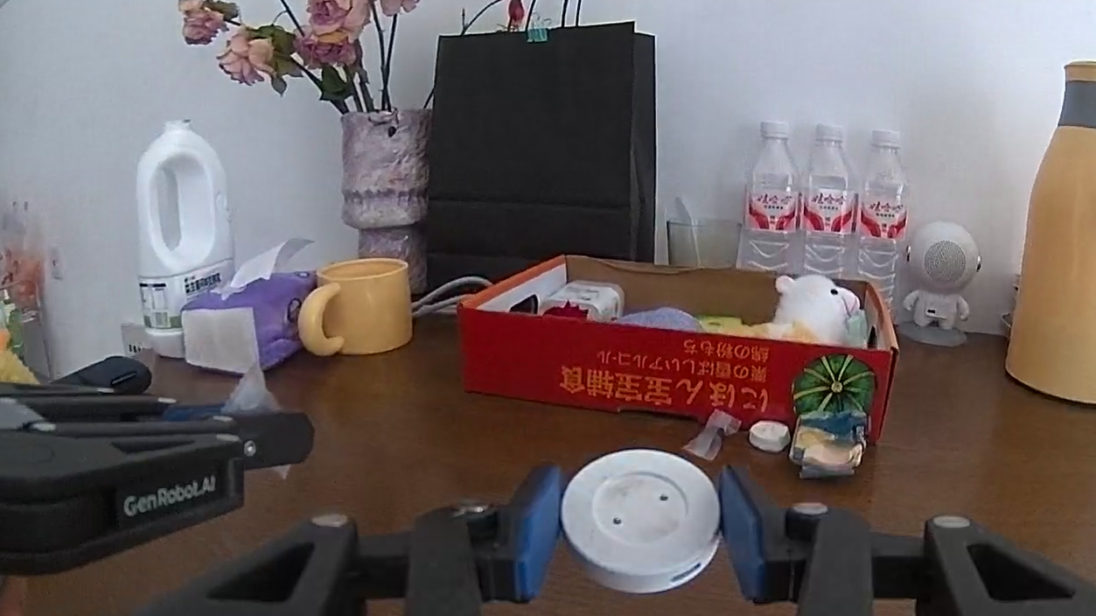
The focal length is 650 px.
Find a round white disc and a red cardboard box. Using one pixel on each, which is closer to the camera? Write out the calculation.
Round white disc: pixel (640, 514), depth ≈ 13.1 cm
Red cardboard box: pixel (553, 360), depth ≈ 48.7 cm
Compare the depths: 13.1 < 48.7
Closer: round white disc
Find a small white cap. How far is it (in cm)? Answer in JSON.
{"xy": [767, 435], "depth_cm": 43.6}
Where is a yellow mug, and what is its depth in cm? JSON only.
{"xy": [359, 304], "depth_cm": 57.9}
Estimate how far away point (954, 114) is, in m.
0.67
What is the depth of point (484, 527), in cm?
9.5
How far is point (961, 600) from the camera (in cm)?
6.6
